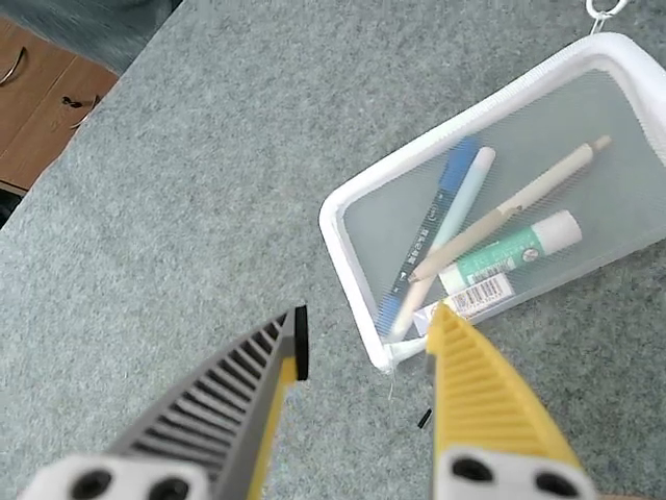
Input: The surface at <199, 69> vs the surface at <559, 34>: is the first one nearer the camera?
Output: No.
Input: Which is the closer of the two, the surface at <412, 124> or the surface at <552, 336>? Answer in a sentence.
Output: The nearer to the camera, of the surface at <412, 124> and the surface at <552, 336>, is the surface at <552, 336>.
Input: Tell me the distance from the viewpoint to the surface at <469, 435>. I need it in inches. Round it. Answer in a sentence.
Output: In camera coordinates, the surface at <469, 435> has a depth of 3 inches.
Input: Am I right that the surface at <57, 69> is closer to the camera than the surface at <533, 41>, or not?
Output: No.
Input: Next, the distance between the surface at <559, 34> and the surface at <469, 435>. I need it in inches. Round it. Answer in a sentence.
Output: The estimated distance from the surface at <469, 435> to the surface at <559, 34> is 12 inches.
